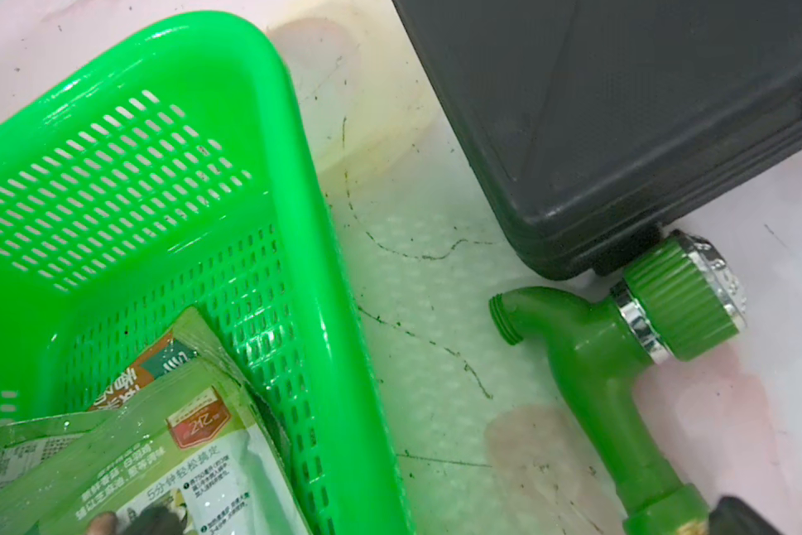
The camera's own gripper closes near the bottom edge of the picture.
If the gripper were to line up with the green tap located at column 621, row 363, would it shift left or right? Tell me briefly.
Right!
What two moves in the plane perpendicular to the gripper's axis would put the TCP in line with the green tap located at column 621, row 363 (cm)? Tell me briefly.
Move the gripper 6.4 centimetres right and 4.4 centimetres down.
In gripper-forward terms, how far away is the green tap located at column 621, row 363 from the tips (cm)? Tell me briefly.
9.1 centimetres or so.
